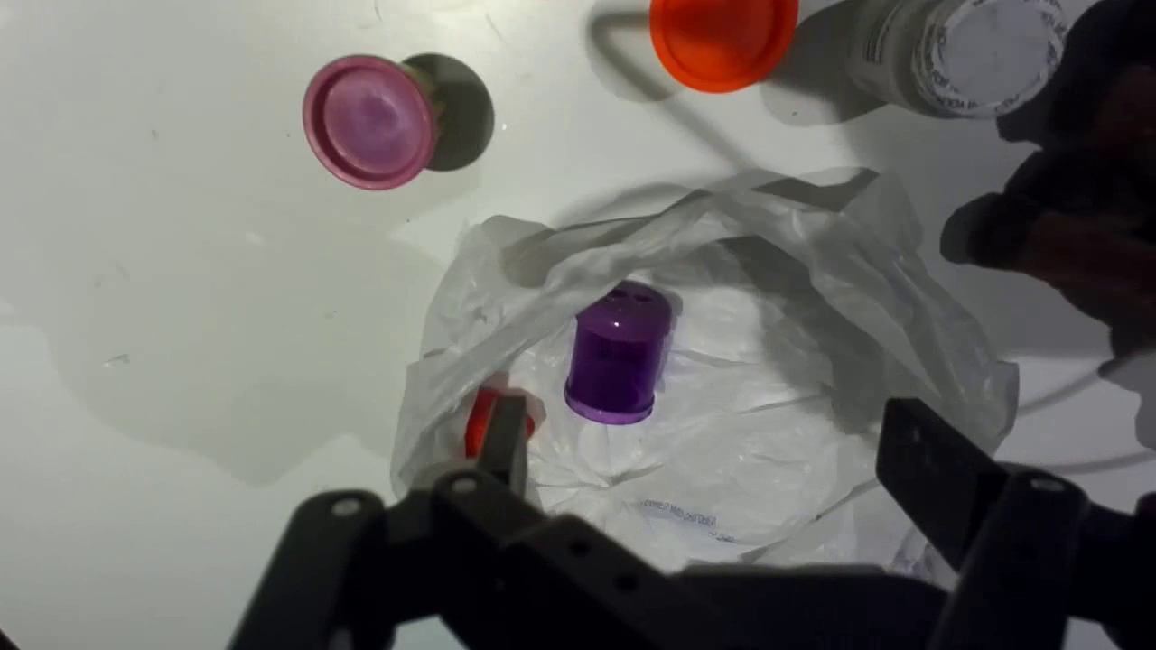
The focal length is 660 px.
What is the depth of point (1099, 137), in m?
0.254
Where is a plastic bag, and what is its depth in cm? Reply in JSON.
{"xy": [820, 328], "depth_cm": 32.7}
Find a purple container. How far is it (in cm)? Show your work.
Pixel: (624, 323)
Opposite edges: (574, 342), (661, 362)
Apparent size = sqrt((661 - 574)^2 + (362 - 342)^2) = 89 px
Actual size: about 4.2 cm
Distance from the camera = focal length * actual size / apparent size = 660 * 4.2 / 89 = 31.1 cm
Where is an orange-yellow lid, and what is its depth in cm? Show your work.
Pixel: (720, 39)
Opposite edges: (654, 46), (787, 46)
Apparent size = 787 - 654 = 133 px
Actual size: about 4.7 cm
Distance from the camera = focal length * actual size / apparent size = 660 * 4.7 / 133 = 23.3 cm
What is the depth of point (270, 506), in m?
0.417
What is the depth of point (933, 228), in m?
0.310
